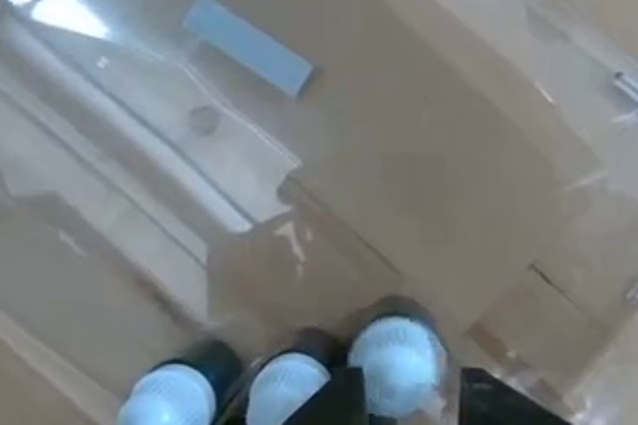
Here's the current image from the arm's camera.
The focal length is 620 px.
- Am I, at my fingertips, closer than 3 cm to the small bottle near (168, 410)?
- No.
